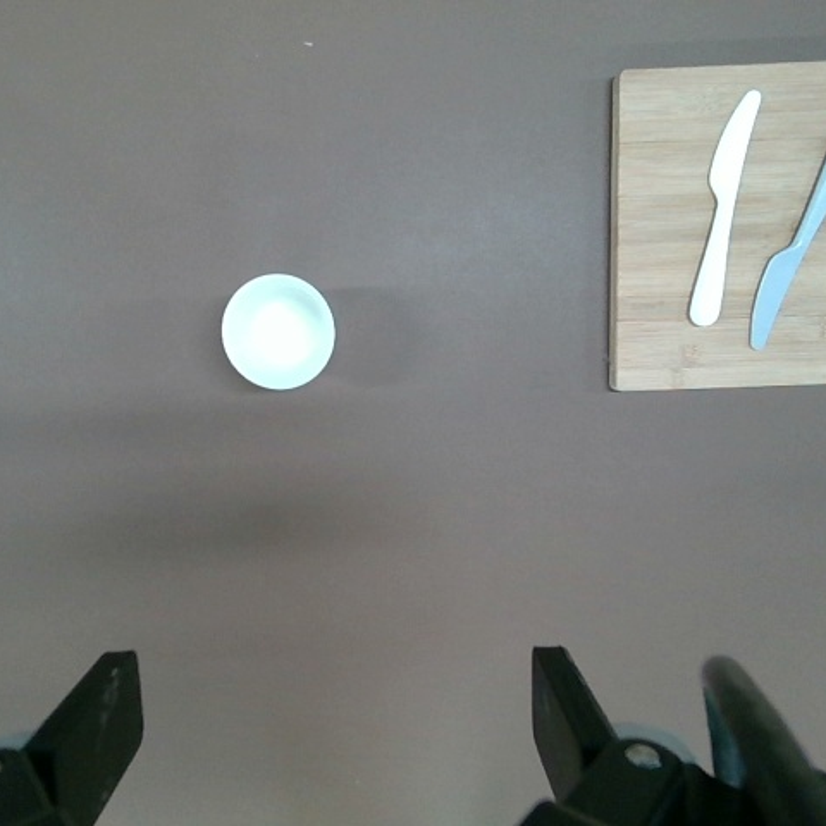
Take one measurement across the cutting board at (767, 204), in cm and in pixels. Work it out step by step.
Physical size ≈ 23.6 cm
Edges: (767, 64), (767, 384)
Size in the image = 384 - 64 = 320 px
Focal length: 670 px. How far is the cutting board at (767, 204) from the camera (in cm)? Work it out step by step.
Distance from the camera = focal length * physical size / size in the image = 670 * 23.6 / 320 = 49.4 cm
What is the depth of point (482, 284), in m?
0.52
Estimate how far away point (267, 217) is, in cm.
51.2
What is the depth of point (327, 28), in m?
0.49
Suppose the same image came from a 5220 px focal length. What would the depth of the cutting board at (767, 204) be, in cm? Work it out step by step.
Distance from the camera = focal length * physical size / size in the image = 5220 * 23.6 / 320 = 385.0 cm
